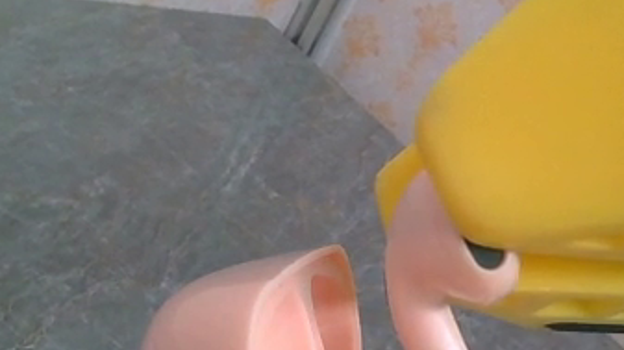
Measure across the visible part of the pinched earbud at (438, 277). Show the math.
Actual size: about 1.3 cm
Endpoints: (385, 261), (504, 297)
Size in the image = sqrt((504 - 385)^2 + (297 - 261)^2) = 124 px
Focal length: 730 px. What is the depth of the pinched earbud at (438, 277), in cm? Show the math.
Depth = focal length * actual size / size in the image = 730 * 1.3 / 124 = 7.7 cm
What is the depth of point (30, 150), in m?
0.419
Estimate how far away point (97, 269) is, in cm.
38.0
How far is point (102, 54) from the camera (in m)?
0.543
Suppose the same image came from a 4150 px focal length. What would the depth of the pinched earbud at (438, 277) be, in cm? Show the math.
Depth = focal length * actual size / size in the image = 4150 * 1.3 / 124 = 43.5 cm
